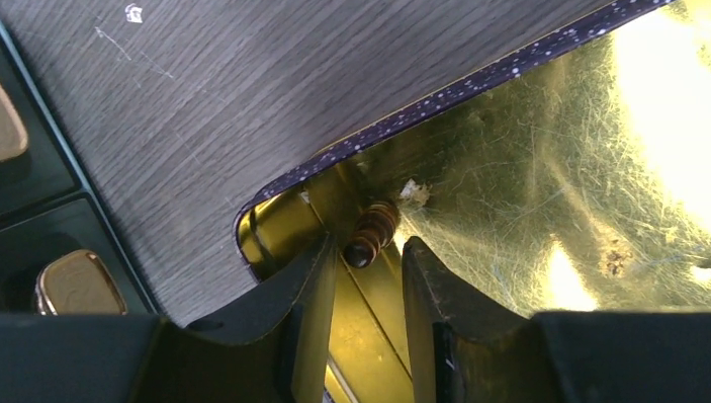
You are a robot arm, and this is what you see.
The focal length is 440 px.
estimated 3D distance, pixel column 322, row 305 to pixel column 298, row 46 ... 0.097 meters
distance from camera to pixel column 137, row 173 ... 0.201 meters
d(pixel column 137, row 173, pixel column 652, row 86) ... 0.204 meters
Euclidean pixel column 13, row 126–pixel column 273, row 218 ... 0.116 meters
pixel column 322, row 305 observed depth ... 0.108 meters
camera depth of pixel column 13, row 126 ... 0.171 meters
